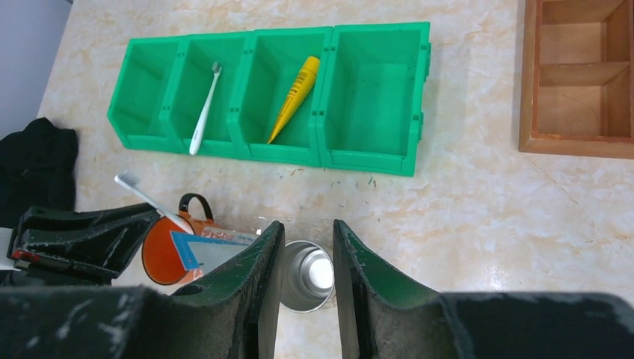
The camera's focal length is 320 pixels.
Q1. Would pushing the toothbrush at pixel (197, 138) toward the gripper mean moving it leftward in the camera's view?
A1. No

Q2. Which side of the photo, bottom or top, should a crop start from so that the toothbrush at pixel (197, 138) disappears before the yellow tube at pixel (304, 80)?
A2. Bottom

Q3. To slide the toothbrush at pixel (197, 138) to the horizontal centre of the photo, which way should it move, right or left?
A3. Right

